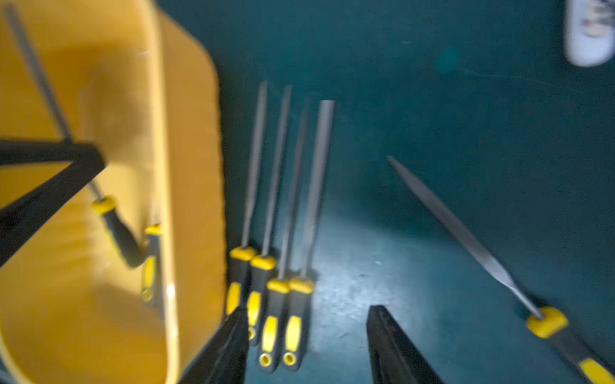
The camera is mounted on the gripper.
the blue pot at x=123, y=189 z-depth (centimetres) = No blue pot in this image
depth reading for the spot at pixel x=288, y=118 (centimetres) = 17
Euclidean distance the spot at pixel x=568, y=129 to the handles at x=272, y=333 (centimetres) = 21
